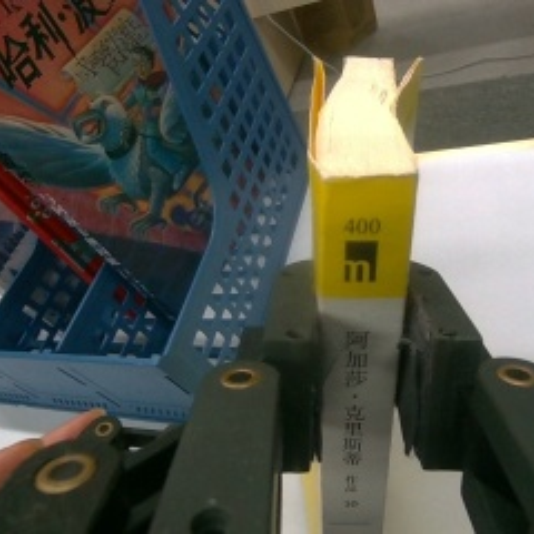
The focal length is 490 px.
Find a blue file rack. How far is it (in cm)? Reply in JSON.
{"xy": [65, 345], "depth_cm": 29.5}
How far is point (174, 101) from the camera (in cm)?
35.5
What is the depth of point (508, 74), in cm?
149.8
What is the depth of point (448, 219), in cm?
36.5
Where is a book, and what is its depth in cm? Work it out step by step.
Position in the image: (345, 223)
Edges: (317, 293), (406, 295)
Size in pixels = sqrt((406 - 317)^2 + (295 - 293)^2) = 89 px
Actual size ≈ 1.5 cm
Depth = focal length * actual size / size in pixels = 490 * 1.5 / 89 = 8.3 cm
